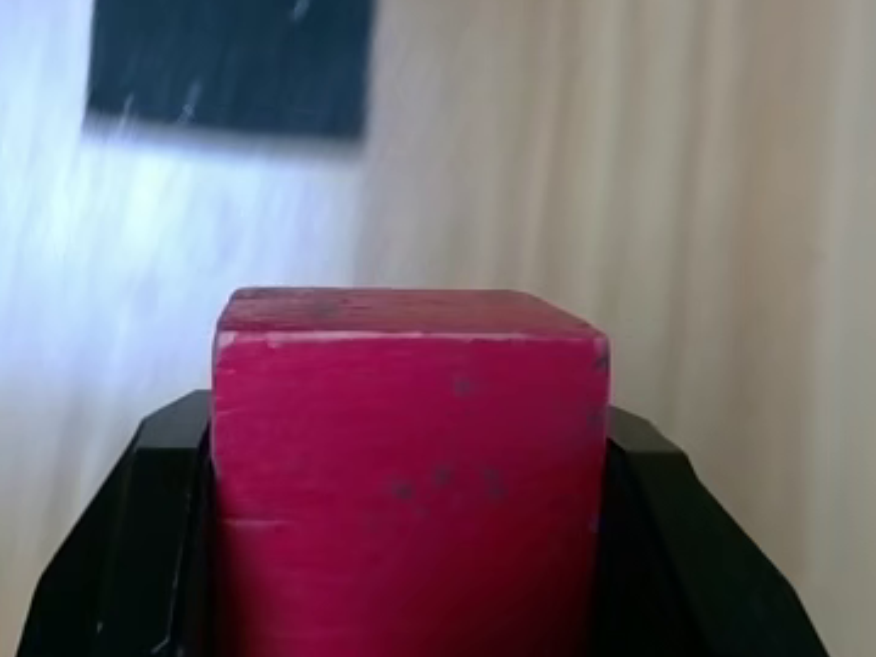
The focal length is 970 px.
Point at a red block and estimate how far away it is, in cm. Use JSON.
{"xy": [405, 487], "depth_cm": 10.0}
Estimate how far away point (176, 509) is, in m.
0.095
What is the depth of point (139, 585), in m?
0.086
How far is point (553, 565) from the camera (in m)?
0.103
